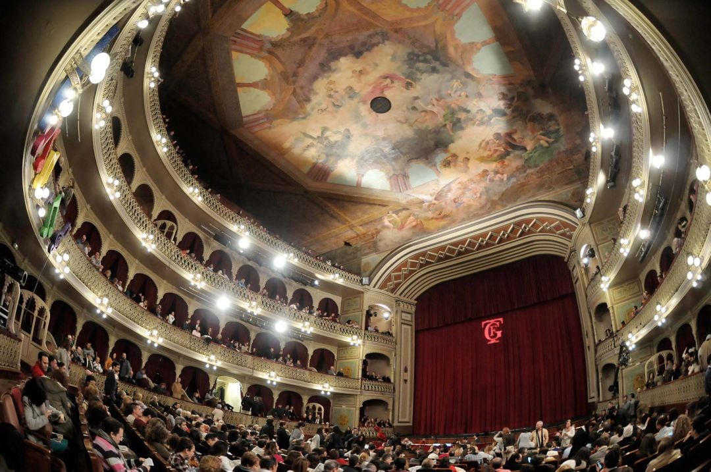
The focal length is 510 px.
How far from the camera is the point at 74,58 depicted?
7219 millimetres

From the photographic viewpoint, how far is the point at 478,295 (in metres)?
22.7

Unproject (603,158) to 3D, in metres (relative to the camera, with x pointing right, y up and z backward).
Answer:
(6.78, 2.13, -13.85)

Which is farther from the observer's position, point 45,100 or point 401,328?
point 401,328

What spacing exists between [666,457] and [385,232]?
1824 centimetres

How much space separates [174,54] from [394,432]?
16548mm

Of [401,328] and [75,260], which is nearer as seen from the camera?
[75,260]

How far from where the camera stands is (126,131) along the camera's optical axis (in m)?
14.3

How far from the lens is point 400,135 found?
1881 cm

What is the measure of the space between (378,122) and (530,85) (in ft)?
17.4

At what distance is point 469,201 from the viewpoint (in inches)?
818

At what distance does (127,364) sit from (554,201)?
15.4 meters

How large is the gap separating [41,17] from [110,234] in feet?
34.2

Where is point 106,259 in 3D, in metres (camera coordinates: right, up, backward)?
(-7.55, -0.70, -15.34)

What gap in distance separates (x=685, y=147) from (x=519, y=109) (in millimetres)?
7567

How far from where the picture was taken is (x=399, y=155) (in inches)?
770

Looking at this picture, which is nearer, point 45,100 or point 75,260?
point 45,100

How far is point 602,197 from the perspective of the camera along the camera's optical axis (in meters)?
15.3

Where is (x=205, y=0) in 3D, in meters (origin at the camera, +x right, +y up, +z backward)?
(-4.13, 6.45, -13.90)

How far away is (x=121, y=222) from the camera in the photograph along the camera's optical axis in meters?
14.4

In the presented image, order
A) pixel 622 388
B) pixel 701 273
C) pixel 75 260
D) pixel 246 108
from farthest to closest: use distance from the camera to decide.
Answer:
pixel 246 108 → pixel 622 388 → pixel 75 260 → pixel 701 273

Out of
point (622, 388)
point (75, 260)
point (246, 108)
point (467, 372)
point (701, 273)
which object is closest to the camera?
point (701, 273)

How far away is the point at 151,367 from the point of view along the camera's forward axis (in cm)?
1680
